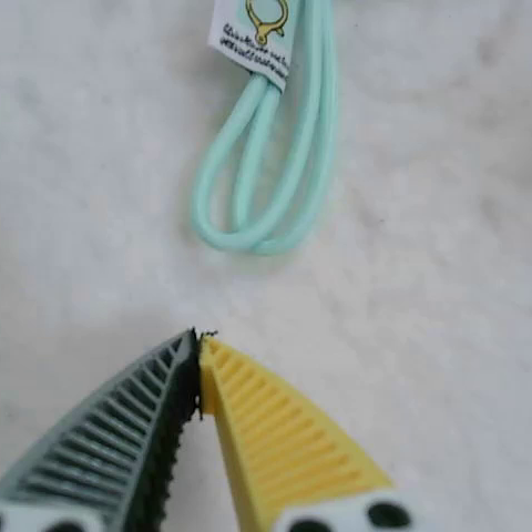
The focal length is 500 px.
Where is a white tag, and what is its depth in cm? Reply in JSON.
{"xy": [252, 32], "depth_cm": 14.1}
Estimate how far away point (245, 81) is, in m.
0.157
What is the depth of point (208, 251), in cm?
15.1
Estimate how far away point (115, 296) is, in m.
0.153
